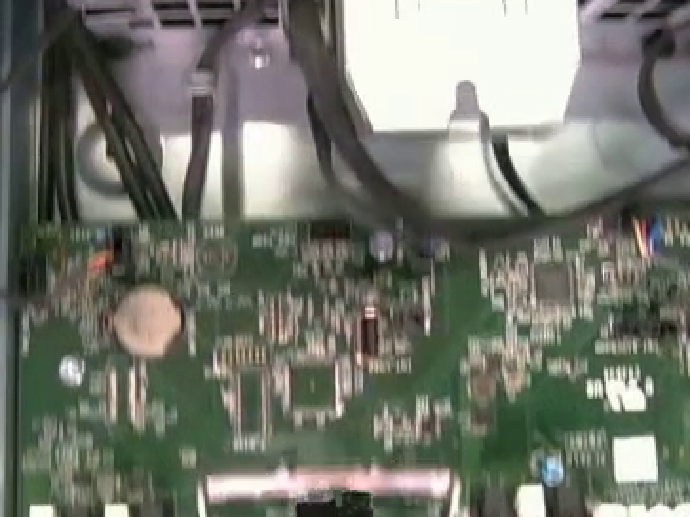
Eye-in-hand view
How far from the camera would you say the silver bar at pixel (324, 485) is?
22.7 cm
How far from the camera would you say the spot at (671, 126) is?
22.8 cm
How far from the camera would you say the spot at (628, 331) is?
23.7 cm
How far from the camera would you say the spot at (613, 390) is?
23.6 cm
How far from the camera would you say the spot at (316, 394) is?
22.9 cm
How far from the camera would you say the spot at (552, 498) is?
21.9 cm
